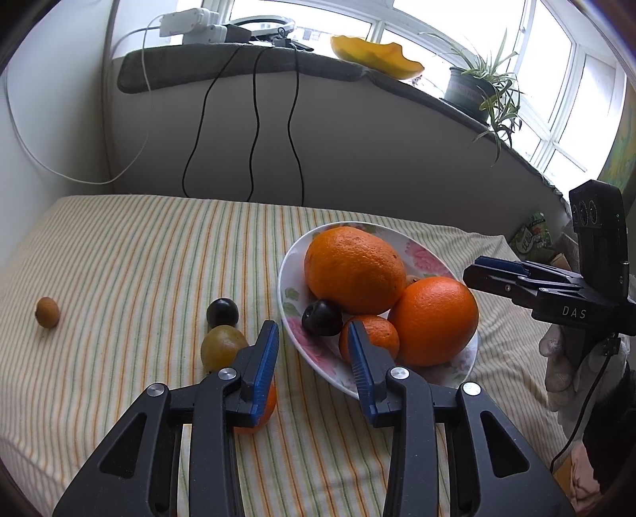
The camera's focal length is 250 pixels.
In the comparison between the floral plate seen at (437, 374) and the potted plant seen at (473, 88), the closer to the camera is the floral plate.
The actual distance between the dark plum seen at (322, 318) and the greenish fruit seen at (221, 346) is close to 6.3 centimeters.
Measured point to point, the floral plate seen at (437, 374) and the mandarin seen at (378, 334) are 7.0 centimeters apart.
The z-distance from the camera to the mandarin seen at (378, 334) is 13.4 centimeters.
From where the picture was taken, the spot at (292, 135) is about 36.8 centimeters away.
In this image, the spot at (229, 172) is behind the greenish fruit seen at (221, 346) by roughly 26.0 centimeters.
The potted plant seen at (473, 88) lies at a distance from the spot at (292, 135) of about 43.2 centimeters.
